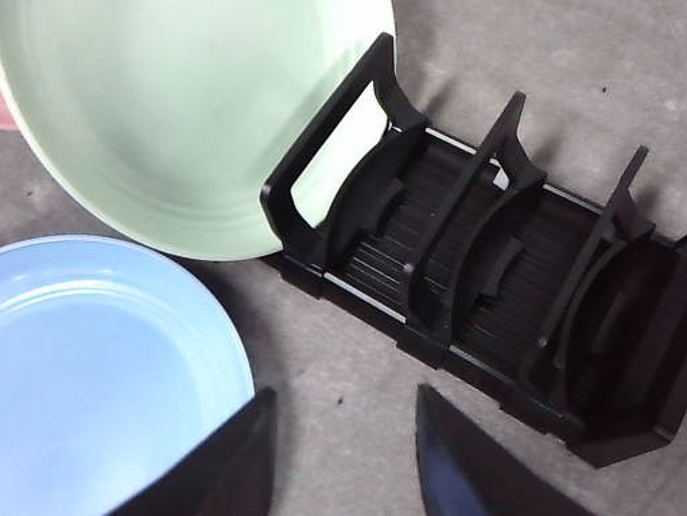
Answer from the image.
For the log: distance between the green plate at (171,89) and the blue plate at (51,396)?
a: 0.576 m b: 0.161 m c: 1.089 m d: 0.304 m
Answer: b
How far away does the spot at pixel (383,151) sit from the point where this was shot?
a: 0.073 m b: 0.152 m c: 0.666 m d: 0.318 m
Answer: d
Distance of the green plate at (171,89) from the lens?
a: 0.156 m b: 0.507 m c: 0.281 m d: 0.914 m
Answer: c
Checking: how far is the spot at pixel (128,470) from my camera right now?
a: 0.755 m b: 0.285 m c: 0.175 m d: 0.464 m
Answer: b
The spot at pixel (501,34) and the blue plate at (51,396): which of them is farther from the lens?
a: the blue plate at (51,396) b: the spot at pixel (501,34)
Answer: b
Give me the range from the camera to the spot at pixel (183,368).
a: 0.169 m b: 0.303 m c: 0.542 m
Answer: b
